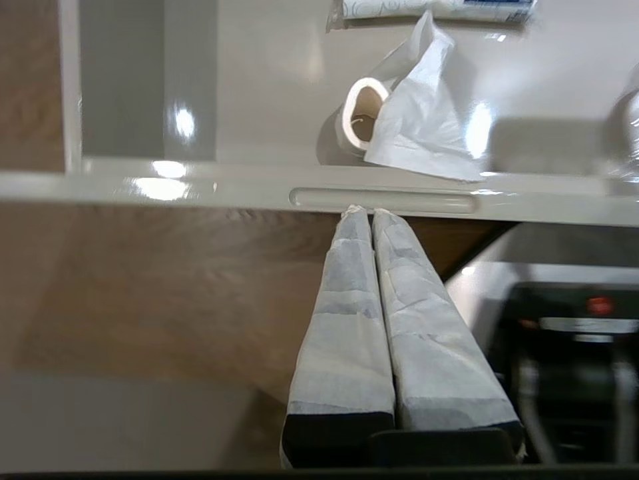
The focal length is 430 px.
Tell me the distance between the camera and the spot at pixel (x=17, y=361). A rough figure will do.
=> 96 cm
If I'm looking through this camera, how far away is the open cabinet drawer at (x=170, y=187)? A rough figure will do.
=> 29 cm
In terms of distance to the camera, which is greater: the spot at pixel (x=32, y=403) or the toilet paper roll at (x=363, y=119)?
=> the spot at pixel (x=32, y=403)
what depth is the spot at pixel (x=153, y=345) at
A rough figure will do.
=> 93 cm
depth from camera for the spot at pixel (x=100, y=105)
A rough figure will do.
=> 37 cm
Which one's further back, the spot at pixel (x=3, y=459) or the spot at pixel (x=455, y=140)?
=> the spot at pixel (x=3, y=459)
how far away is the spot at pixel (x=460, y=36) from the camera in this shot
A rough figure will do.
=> 45 cm
